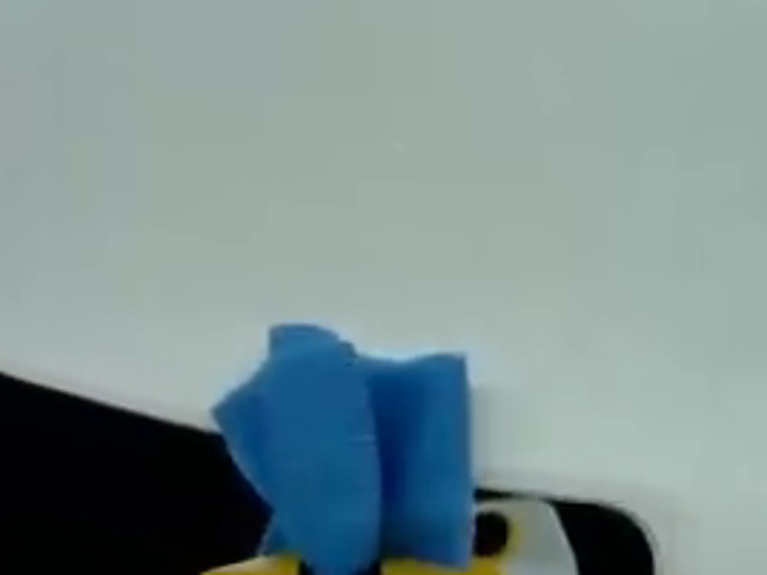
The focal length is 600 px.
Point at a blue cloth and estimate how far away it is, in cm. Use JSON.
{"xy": [350, 439], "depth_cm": 10.9}
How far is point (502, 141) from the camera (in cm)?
16.7
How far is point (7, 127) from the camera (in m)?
0.238
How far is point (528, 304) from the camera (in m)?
0.147
